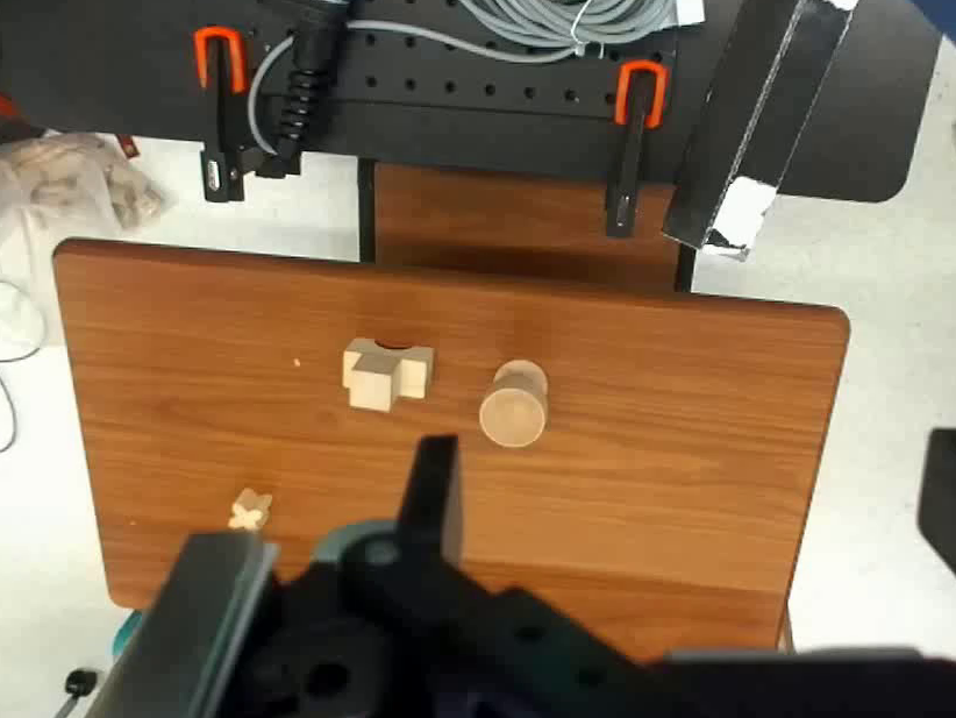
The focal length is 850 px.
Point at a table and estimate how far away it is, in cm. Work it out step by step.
Position in the image: (643, 413)
Endpoints: (79, 418), (813, 489)
Size in the image = √((813 - 79)² + (489 - 418)²) = 737 px
Physical size ≈ 59.2 cm
Distance = focal length × physical size / size in the image = 850 × 59.2 / 737 = 68.3 cm
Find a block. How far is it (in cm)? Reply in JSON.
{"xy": [415, 369], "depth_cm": 61.0}
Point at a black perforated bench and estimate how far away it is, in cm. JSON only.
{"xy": [471, 92], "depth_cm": 54.1}
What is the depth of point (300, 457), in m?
0.695
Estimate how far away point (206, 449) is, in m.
0.701
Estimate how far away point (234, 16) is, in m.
0.543
